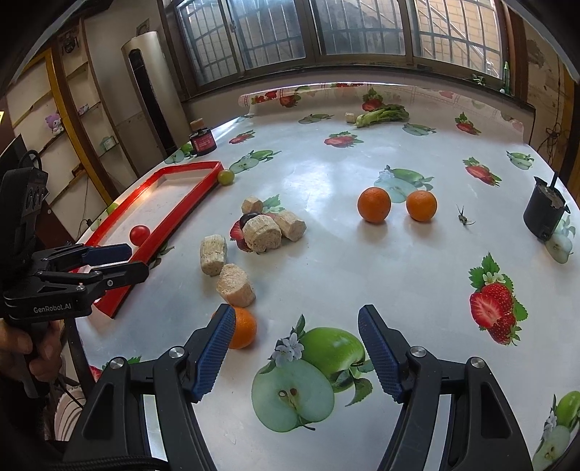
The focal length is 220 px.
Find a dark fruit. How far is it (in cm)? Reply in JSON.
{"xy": [248, 216], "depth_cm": 23.5}
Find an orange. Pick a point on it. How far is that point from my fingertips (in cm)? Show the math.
Where the fingertips would meet: at (297, 310), depth ≈ 12.9 cm
Orange: at (373, 205), depth ≈ 20.9 cm
Forward = object depth - fingertip depth = 20.9 - 12.9 = 8.0 cm
Right of the fingertips ≈ 7.6 cm
Down from the fingertips ≈ -8.0 cm
Straight-line distance = sqrt(forward^2 + right^2 + down^2) = sqrt(8.0^2 + 7.6^2 + (-8.0)^2) = 13.6 cm
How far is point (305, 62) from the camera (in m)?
1.12
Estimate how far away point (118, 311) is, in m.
0.21
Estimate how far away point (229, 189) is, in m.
0.33
